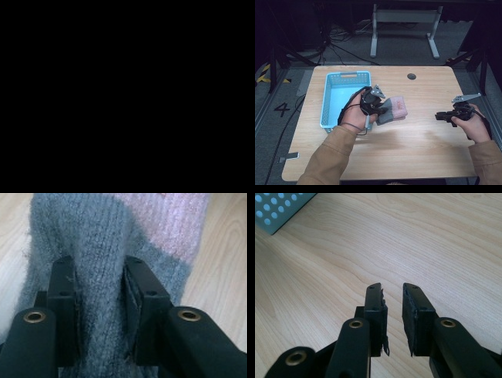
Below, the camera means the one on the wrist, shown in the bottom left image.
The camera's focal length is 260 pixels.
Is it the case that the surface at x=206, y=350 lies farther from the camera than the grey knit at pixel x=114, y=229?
no

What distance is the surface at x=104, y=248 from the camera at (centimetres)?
~10 cm

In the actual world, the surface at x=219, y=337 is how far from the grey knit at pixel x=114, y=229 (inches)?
~2 in

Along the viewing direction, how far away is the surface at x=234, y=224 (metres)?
~0.32 m

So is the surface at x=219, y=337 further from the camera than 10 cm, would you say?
no

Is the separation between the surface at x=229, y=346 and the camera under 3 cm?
no

